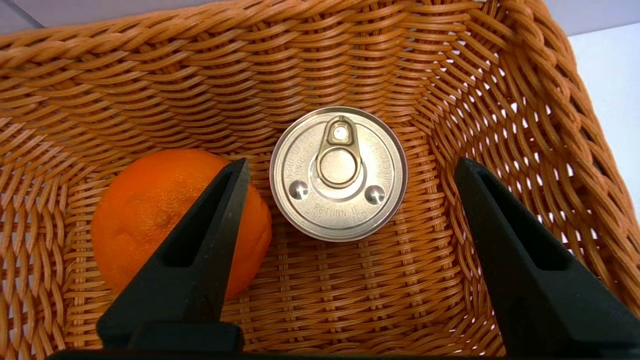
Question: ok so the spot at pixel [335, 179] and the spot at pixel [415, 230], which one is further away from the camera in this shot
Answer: The more distant is the spot at pixel [415, 230].

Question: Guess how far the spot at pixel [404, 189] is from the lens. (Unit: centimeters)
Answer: Roughly 17cm.

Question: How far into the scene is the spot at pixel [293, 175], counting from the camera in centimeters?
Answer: It's 18cm away.

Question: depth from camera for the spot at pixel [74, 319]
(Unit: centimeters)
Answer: 18cm, roughly.

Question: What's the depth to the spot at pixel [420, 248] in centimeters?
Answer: Roughly 20cm from the viewpoint.

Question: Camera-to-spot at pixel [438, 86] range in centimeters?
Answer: Maybe 20cm.

